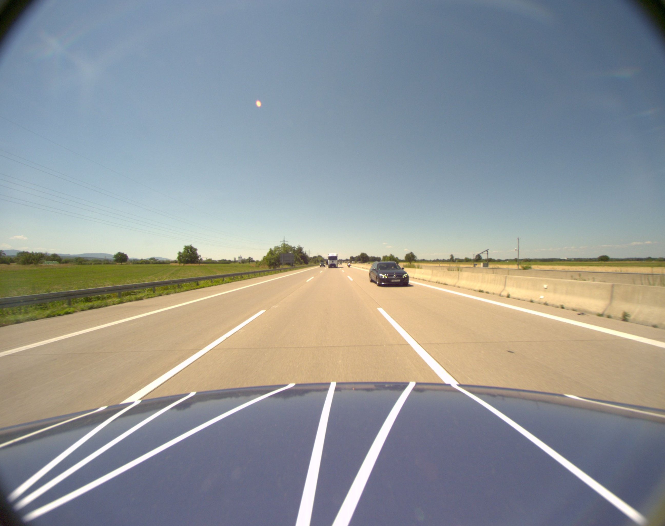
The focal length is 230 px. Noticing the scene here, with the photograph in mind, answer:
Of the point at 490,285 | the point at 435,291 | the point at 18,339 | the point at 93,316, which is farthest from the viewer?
the point at 435,291

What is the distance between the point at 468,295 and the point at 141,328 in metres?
12.0

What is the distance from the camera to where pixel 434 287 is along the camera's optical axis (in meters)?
13.5

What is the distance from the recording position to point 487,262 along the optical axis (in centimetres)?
4313

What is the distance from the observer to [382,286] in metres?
14.6

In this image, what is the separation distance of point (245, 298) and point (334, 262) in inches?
2025

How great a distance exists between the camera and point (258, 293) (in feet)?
42.7

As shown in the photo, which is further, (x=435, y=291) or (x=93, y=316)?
(x=435, y=291)

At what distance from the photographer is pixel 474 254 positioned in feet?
168

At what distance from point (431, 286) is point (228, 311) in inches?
438

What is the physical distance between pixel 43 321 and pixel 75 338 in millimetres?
3367

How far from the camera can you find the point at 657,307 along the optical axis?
191 inches

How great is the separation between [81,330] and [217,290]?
9.10 meters

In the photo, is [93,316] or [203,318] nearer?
[203,318]

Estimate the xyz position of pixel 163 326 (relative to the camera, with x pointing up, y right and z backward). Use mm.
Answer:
(-1707, -4811, -6607)

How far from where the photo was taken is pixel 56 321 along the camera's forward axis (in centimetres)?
758

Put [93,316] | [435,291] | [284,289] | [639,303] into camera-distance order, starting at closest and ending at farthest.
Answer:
[639,303], [93,316], [435,291], [284,289]

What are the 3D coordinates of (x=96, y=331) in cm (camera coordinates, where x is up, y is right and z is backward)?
(-175, -628, -619)

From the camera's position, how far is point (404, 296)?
10653mm

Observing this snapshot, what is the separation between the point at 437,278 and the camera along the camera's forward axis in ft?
50.2

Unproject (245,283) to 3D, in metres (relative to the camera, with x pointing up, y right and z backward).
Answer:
(-1.54, -7.62, -20.25)

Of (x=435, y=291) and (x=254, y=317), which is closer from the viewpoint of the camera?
(x=254, y=317)

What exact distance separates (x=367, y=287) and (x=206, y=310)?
886cm
